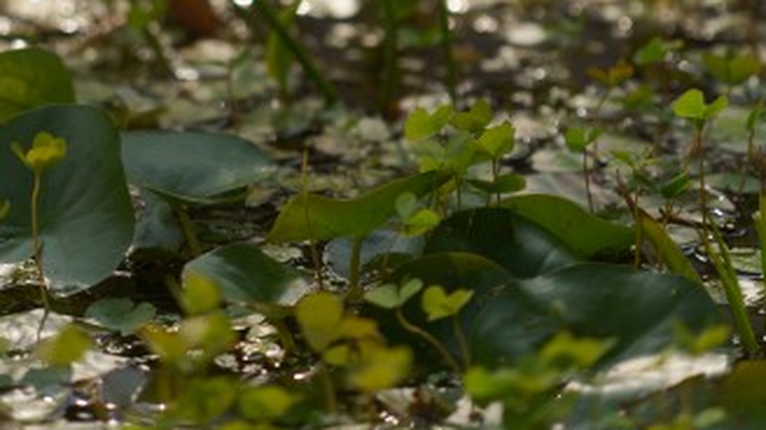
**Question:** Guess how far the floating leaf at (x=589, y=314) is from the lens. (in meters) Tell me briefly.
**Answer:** It's roughly 1.29 meters from the lens.

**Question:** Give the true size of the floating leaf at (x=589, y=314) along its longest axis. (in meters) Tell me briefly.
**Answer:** Probably 0.08 meters.

